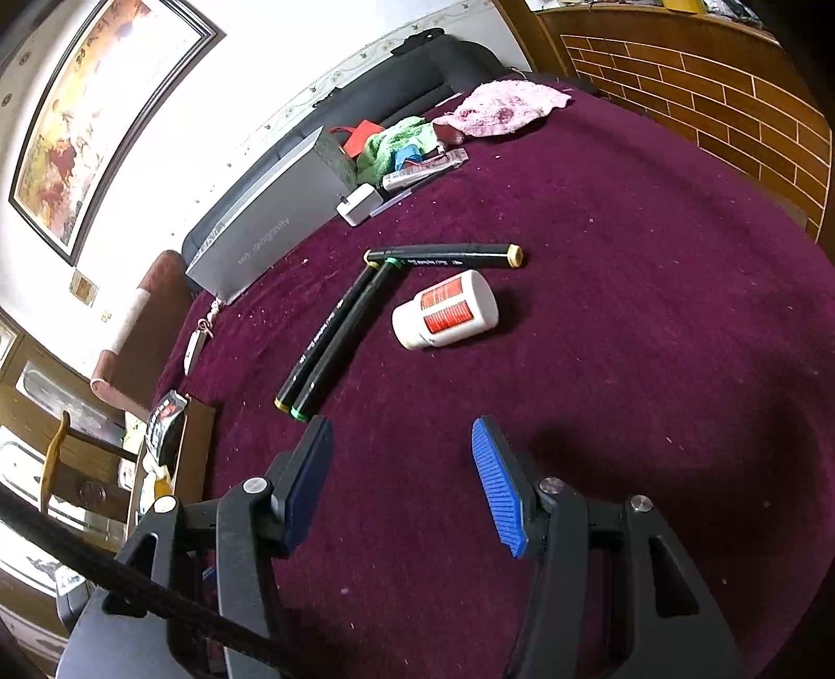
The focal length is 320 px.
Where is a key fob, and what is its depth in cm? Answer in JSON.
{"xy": [198, 338], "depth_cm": 45.8}
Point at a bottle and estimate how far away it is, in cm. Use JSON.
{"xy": [453, 309], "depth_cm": 16.4}
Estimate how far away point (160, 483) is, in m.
0.260
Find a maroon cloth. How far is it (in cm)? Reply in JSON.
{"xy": [659, 350], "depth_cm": 11.8}
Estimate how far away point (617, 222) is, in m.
0.164
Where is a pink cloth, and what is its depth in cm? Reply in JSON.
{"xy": [500, 107], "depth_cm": 26.7}
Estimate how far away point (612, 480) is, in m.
0.105
